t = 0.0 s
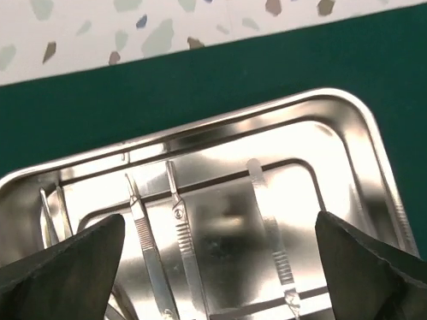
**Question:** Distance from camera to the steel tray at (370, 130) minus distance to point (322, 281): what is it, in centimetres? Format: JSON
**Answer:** {"estimate_cm": -3.2}

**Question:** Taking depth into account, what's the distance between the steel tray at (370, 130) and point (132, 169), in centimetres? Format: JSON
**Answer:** {"estimate_cm": 16.1}

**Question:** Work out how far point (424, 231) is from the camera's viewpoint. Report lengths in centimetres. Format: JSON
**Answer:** {"estimate_cm": 21.4}

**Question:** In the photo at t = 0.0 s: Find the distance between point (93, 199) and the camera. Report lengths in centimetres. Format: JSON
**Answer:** {"estimate_cm": 24.3}

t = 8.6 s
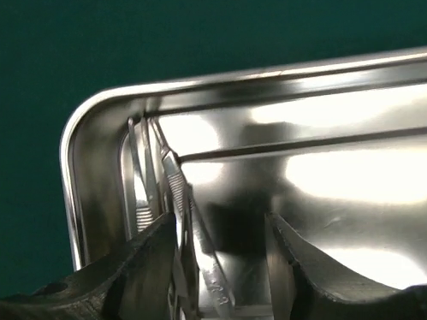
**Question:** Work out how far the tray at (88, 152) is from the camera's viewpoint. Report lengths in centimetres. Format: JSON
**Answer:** {"estimate_cm": 18.0}

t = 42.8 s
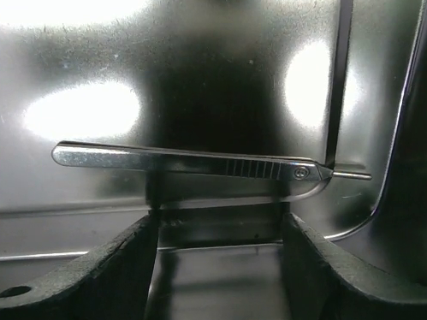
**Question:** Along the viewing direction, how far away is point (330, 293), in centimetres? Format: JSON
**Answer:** {"estimate_cm": 7.5}

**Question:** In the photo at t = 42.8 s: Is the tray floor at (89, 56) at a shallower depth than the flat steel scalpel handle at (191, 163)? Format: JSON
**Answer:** {"estimate": true}

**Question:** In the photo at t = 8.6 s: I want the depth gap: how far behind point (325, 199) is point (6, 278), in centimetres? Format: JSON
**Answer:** {"estimate_cm": 2.8}

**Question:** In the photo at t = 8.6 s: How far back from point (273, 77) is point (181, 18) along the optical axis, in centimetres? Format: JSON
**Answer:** {"estimate_cm": 4.2}

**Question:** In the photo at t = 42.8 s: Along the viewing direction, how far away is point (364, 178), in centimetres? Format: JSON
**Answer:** {"estimate_cm": 13.8}

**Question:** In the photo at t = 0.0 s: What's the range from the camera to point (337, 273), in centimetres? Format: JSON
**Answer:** {"estimate_cm": 11.6}

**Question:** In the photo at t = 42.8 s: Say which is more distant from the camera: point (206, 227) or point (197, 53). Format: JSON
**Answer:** {"estimate": "point (206, 227)"}

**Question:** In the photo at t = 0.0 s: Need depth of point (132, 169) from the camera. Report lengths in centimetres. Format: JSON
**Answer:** {"estimate_cm": 24.3}

